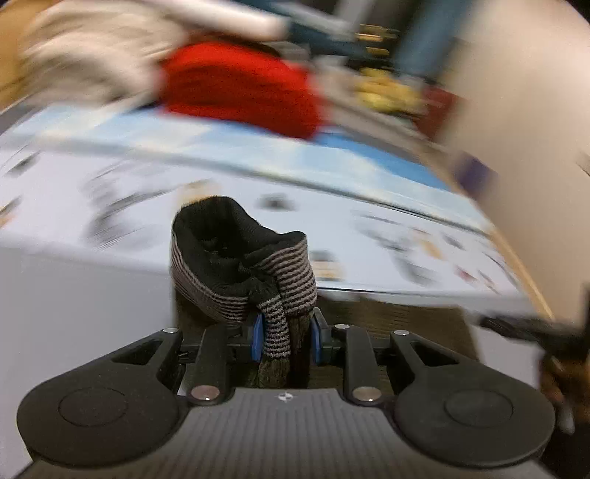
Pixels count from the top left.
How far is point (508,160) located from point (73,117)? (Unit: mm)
2062 mm.
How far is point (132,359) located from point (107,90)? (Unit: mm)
920 mm.
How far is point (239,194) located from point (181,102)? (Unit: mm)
464 mm.
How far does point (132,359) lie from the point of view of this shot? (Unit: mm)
75 mm.
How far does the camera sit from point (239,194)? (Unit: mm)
573 mm.
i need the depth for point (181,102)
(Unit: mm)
751 mm.
